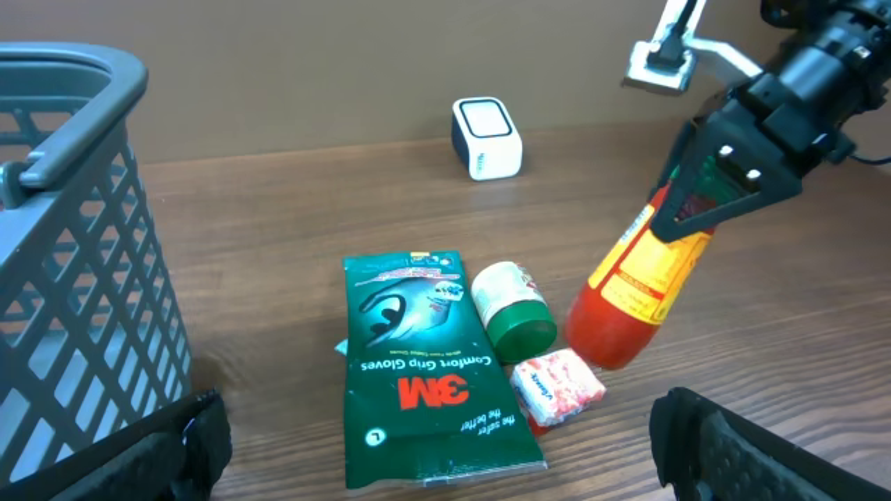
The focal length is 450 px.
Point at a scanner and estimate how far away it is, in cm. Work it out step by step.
Position in the image: (487, 138)
Endpoints: (483, 97), (491, 178)
Size in the image = √((491 - 483)² + (178 - 97)²) = 81 px
Physical size ≈ 13.6 cm
Distance = focal length · physical size / size in the image = 450 · 13.6 / 81 = 75.6 cm
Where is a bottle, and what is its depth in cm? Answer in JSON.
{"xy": [639, 284], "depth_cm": 30.6}
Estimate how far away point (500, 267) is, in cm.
46.8
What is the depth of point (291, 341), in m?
0.459
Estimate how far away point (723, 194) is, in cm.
27.6
